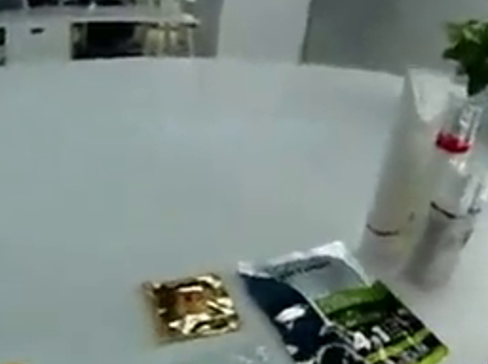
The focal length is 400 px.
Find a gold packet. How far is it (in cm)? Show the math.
Location: (188, 304)
Opposite edges: (154, 312), (233, 302)
Size in pixels = √((233 - 154)² + (312 - 302)²) = 80 px
Real size ≈ 6.3 cm
Depth = focal length · real size / size in pixels = 400 · 6.3 / 80 = 31.5 cm
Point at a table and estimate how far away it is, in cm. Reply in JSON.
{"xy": [78, 169], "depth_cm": 46.7}
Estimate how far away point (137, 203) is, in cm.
41.9
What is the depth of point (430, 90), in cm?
30.4
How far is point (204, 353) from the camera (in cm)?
26.3
